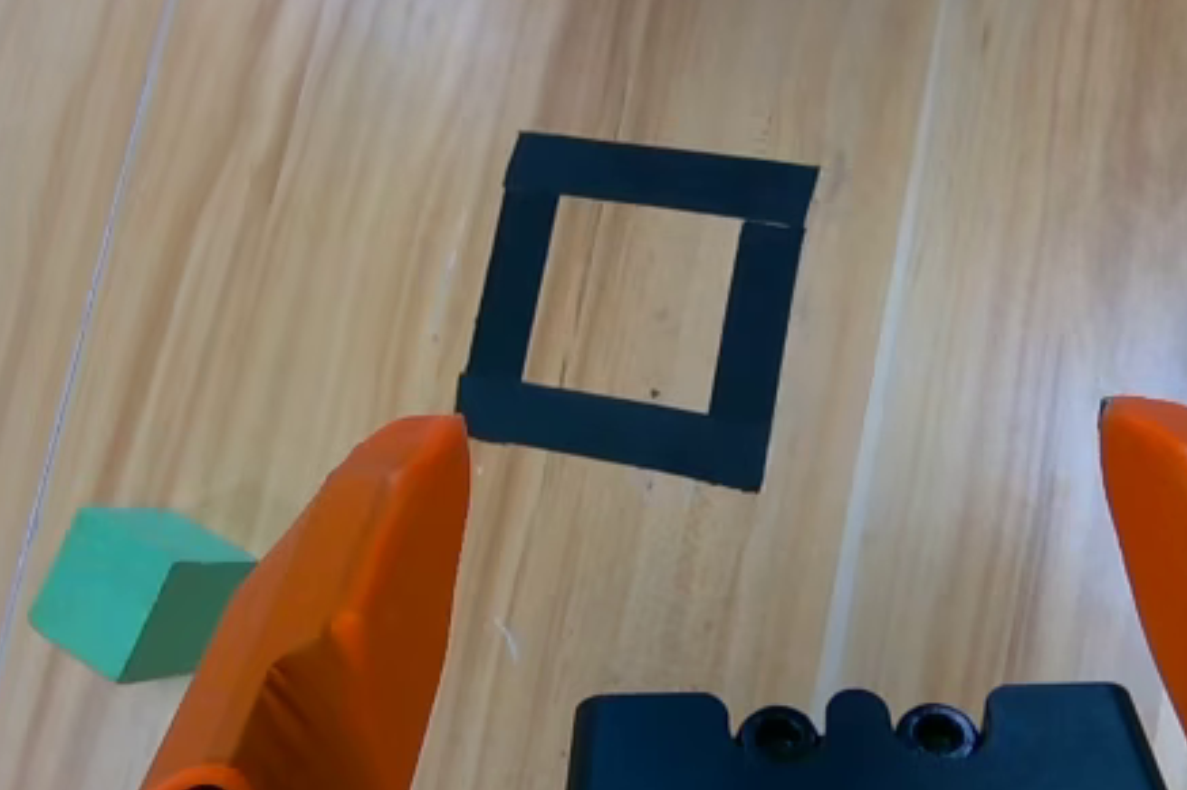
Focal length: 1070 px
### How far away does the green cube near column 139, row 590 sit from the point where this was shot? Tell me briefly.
The green cube near column 139, row 590 has a depth from the camera of 315 mm.

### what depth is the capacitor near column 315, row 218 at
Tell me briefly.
I don't see the capacitor anywhere in the frame.

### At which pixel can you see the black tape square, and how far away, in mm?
column 770, row 327, 325 mm

